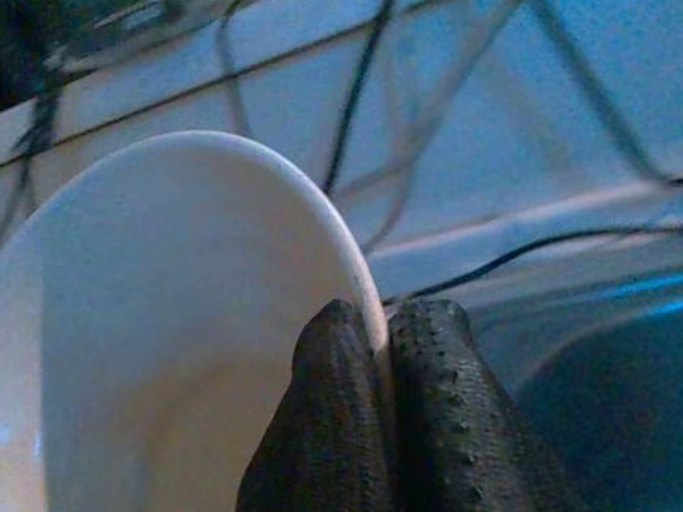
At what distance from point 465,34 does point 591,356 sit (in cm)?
21.0

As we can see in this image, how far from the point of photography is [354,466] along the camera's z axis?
2.40 inches

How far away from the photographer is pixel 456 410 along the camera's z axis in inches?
2.60

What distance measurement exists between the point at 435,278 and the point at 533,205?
8.7 centimetres

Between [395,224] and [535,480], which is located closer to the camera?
[535,480]

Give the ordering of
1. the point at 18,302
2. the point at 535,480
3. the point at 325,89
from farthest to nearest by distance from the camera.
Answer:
the point at 325,89 → the point at 18,302 → the point at 535,480

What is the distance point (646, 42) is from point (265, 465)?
388 millimetres

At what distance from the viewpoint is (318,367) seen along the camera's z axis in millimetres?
74

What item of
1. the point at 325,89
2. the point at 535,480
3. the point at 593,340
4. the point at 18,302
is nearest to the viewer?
the point at 535,480

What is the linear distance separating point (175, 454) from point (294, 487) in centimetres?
11.7

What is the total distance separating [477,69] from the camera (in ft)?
1.269

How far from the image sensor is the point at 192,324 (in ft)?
0.539

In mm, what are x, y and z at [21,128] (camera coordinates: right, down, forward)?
(-260, -103, 485)

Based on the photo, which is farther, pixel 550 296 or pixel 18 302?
pixel 550 296

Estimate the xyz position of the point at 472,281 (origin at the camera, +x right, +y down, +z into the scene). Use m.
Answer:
(0.095, 0.019, 0.437)

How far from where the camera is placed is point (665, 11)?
1.174ft

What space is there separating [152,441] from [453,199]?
0.313m

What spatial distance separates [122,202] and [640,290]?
322 mm

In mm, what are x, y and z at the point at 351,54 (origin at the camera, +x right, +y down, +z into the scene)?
(6, -131, 398)

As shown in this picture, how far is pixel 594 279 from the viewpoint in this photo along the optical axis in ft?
1.276

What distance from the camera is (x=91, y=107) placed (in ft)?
1.500

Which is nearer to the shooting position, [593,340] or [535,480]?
[535,480]

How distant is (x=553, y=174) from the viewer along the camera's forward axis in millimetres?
414
